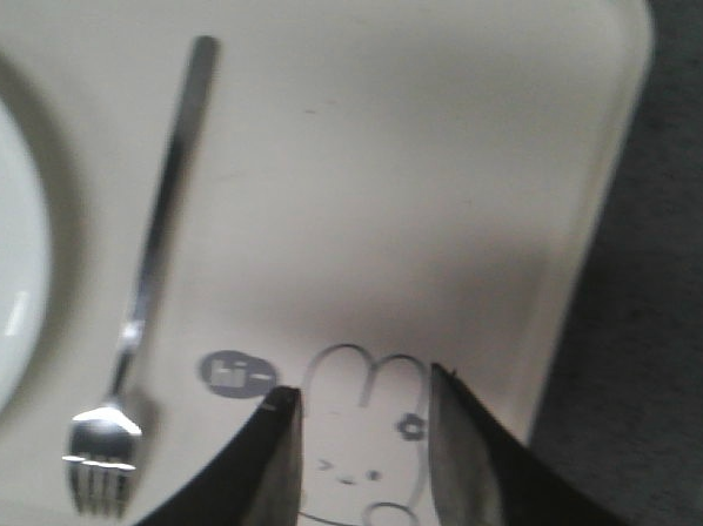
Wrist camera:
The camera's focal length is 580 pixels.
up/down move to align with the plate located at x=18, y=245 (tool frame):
up: 0.5 cm
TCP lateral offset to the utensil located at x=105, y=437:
left: 9.4 cm
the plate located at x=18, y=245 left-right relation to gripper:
left
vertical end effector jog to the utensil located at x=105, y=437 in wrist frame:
down: 5.8 cm
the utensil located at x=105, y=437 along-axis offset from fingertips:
7.4 cm
